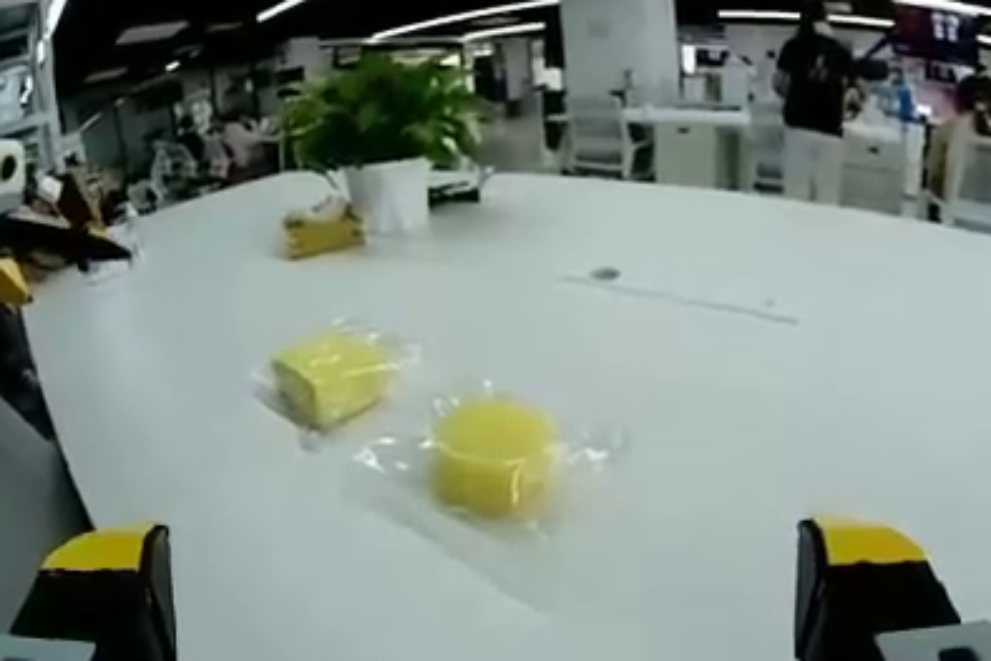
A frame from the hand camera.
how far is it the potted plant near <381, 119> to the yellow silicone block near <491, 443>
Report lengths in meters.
0.659 m
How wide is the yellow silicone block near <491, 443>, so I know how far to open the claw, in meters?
0.073 m
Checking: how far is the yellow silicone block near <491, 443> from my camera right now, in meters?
0.309 m
